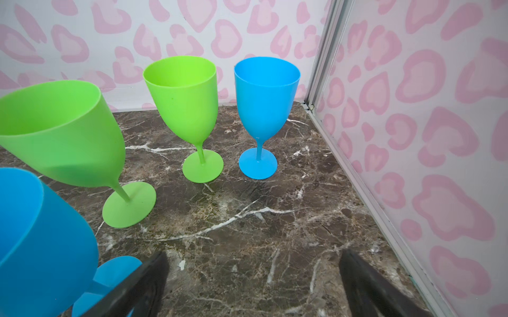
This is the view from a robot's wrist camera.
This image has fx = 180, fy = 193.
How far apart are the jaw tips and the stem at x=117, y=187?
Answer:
23.0 cm in a straight line.
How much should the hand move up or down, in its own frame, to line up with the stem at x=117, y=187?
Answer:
Go 5.1 cm down.
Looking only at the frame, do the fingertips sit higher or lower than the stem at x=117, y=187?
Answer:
The fingertips are lower in the frame.
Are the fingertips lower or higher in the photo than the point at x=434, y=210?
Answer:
In the photo, the fingertips appear lower than the point at x=434, y=210.
